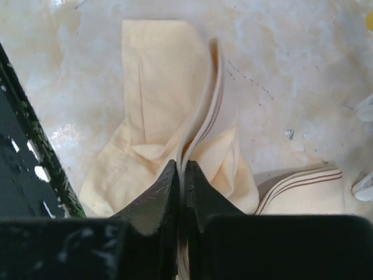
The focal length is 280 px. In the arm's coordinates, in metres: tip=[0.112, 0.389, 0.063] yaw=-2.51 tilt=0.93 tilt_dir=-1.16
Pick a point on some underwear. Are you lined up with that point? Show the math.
Underwear: pixel (164, 80)
Going straight down, the gripper lands at: (165, 158)
Gap right in the image ≈ -0.001 m
Gap up in the image ≈ 0.056 m
Image right, in the arm's axes = (cos(yaw), sin(yaw)) = (cos(-2.51), sin(-2.51)) = (-0.807, -0.590)
Image up, in the arm's axes = (-sin(yaw), cos(yaw)) = (0.590, -0.807)
Move = gap right · image right + gap up · image up = -0.001 · (-0.807, -0.590) + 0.056 · (0.590, -0.807) = (0.034, -0.045) m
New position = tip + move = (0.112, 0.389) + (0.034, -0.045) = (0.146, 0.344) m
Distance to move = √(0.034² + (-0.045)²) = 0.056 m
Lined up (within 0.02 m)? 0.056 ≥ 0.02, so no
